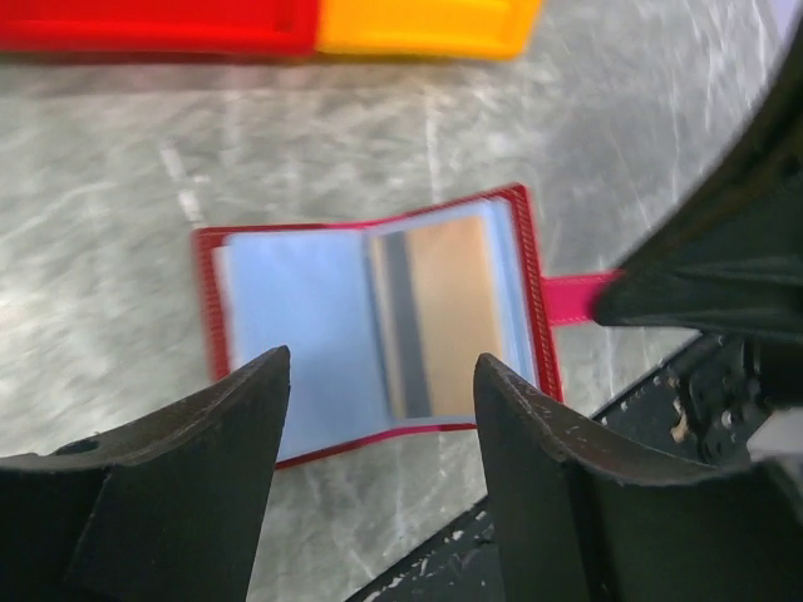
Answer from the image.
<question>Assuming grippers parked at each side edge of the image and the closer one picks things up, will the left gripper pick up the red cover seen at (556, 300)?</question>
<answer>no</answer>
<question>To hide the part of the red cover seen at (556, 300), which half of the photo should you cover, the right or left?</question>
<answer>right</answer>
